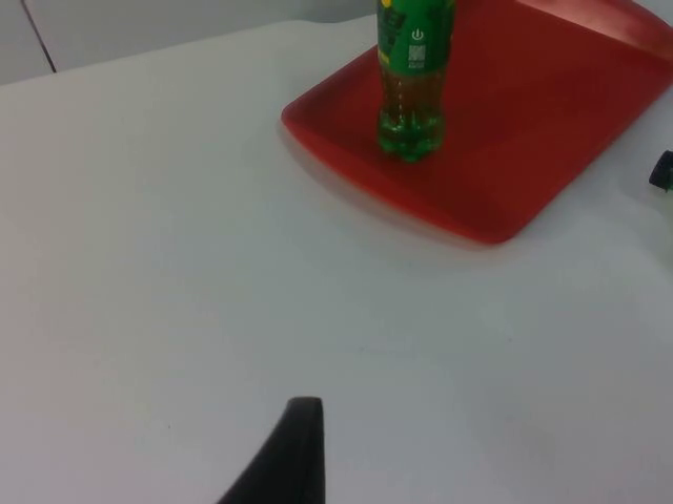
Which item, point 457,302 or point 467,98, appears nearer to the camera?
point 457,302

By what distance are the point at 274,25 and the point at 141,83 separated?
0.168 meters

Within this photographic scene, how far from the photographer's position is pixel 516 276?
495 millimetres

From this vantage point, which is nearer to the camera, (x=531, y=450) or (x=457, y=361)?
(x=531, y=450)

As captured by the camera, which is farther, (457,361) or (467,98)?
(467,98)

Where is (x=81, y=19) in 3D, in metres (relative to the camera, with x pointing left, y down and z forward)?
(0.264, -0.250, 0.664)

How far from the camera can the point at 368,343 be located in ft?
1.520

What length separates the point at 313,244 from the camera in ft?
1.728

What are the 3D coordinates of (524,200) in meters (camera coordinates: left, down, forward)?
(-0.153, -0.053, 0.540)

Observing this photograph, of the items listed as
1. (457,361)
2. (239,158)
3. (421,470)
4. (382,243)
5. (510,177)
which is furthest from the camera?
(239,158)

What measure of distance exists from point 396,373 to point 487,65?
14.65 inches

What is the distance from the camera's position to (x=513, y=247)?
513 mm

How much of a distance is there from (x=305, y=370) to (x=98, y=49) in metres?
0.452

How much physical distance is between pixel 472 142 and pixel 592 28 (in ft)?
0.750

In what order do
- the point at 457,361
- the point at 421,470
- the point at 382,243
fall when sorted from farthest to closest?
the point at 382,243, the point at 457,361, the point at 421,470

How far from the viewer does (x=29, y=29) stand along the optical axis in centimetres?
65.4

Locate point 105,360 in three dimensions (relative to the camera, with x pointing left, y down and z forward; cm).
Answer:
(16.8, 7.0, 46.6)

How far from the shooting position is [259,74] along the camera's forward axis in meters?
0.682

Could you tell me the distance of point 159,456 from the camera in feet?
1.371

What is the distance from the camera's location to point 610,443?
0.408 meters

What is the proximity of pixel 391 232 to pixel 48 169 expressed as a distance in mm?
325

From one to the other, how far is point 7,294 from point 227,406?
0.689 feet

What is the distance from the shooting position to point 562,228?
52.3 centimetres
